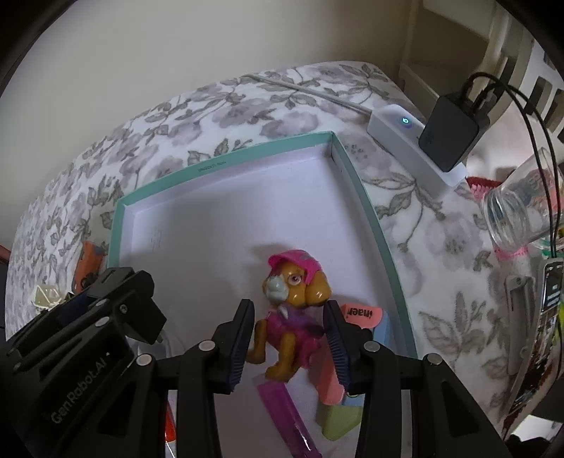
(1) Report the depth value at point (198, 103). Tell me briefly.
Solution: The distance from the camera to point (198, 103) is 26.7 cm.
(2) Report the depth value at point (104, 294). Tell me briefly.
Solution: The distance from the camera to point (104, 294) is 8.9 cm.
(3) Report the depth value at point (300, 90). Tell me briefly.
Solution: The distance from the camera to point (300, 90) is 24.7 cm.
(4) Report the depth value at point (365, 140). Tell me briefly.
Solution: The distance from the camera to point (365, 140) is 20.5 cm.
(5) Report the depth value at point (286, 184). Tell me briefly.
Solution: The distance from the camera to point (286, 184) is 19.1 cm.
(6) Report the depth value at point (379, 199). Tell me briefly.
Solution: The distance from the camera to point (379, 199) is 18.0 cm.
